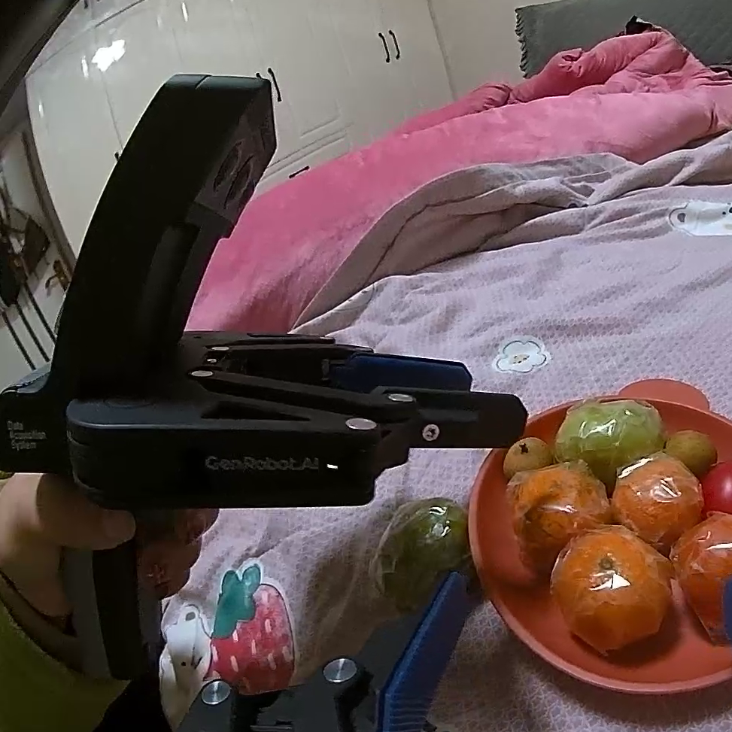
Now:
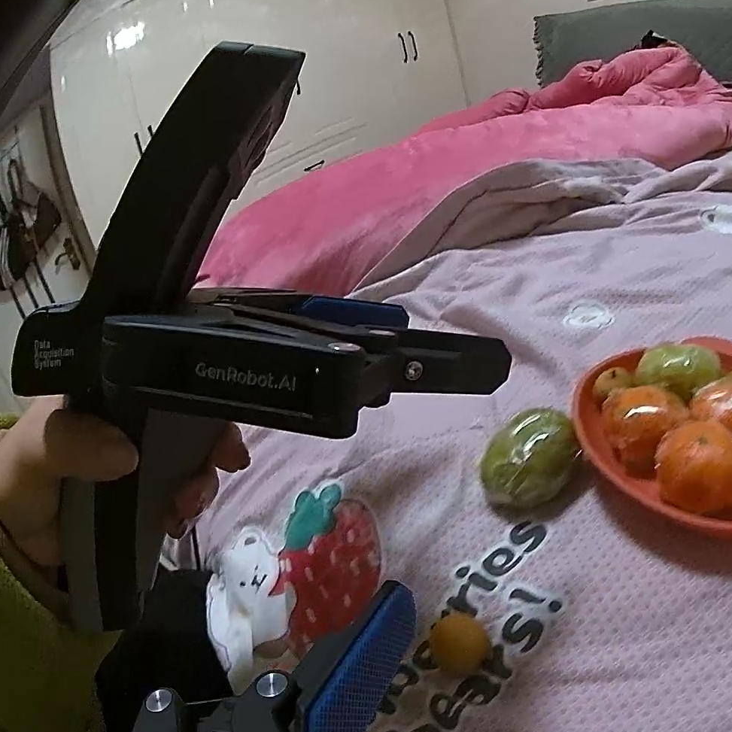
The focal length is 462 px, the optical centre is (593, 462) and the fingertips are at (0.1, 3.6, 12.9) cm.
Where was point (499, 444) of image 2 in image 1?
[389, 544]
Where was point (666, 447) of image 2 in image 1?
[561, 569]
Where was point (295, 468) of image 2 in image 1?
[224, 542]
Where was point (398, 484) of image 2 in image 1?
[307, 571]
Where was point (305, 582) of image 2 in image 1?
[231, 672]
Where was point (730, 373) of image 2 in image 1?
[672, 438]
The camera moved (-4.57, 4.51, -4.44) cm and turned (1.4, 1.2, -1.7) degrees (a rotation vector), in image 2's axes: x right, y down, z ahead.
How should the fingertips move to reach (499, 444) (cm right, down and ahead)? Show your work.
Same point in image 1: (389, 544)
Lens distortion: too large to triangulate
Depth ≈ 21.9 cm
Right of the camera = (x − centre x) × depth / focal length = (499 − 593) × 21.9 / 462 = -4.5 cm
Down from the camera = (y − centre y) × depth / focal length = (444 − 462) × 21.9 / 462 = -0.9 cm
Offset = (right, down, depth) − fingertips = (-4.5, -0.9, 21.9) − (0.1, 3.6, 12.9) = (-4.6, -4.5, 9.0) cm
Between the fingers? no
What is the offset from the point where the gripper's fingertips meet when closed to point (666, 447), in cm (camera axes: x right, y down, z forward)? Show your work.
Same point in image 1: (561, 569)
Lens distortion: small
Without the rotation = (561, 569) rotated by (-1.4, -1.2, 1.7) degrees = (548, 580)
Shift in y = 580 − 447 = 133 px
Pixels from centre = 580 − 462 = 118 px
Depth = (focal length × move down − pixels from centre × move ahead) / shift = (462 × 4.51 − 118 × (-4.44)) / 133 = (2083.62 − (-523.92)) / 133 = 2607.54 / 133 = 19.6 cm
Right of the camera = (x − centre x) × depth / focal length = (666 − 593) × 19.6 / 462 = 3.1 cm
Down from the camera = (y − centre y) × depth / focal length = (447 − 462) × 19.6 / 462 = -0.6 cm
Offset = (right, down, depth) − fingertips = (3.1, -0.6, 19.6) − (0.1, 3.6, 12.9) = (3.0, -4.2, 6.7) cm
Between the fingers? no
